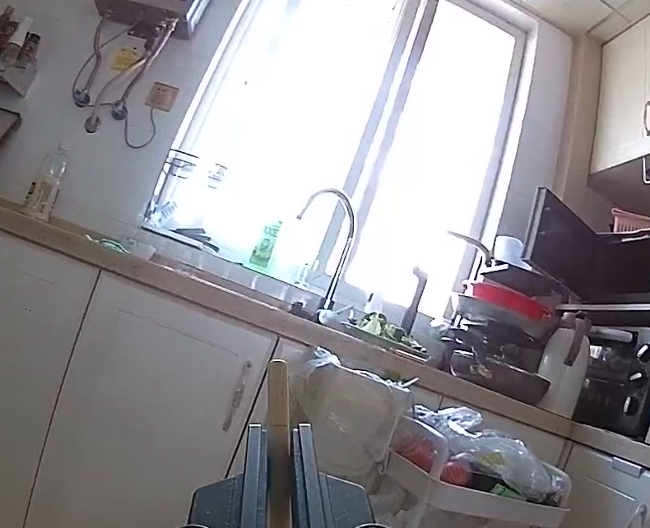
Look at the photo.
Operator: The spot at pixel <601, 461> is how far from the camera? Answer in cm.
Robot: The spot at pixel <601, 461> sits about 93.9 cm away.
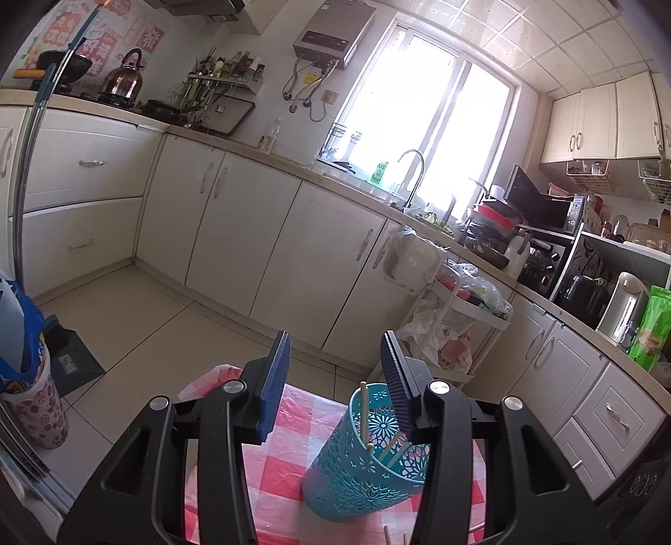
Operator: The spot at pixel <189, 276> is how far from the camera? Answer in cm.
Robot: The spot at pixel <189, 276> sits about 111.8 cm away.
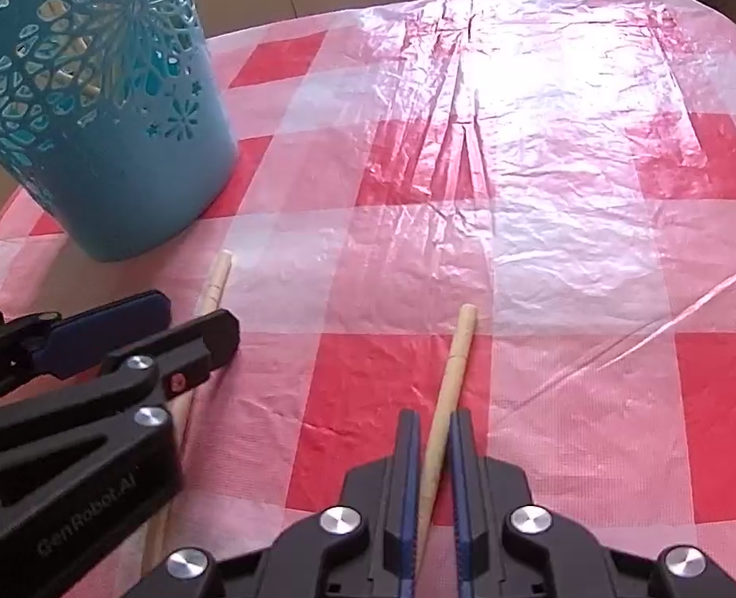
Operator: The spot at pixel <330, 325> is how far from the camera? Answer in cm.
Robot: The spot at pixel <330, 325> sits about 16.0 cm away.
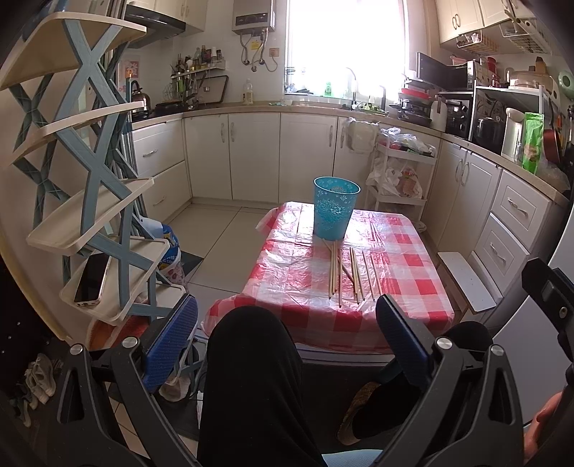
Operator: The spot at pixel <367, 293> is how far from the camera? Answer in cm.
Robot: The spot at pixel <367, 293> sits about 46.9 cm away.
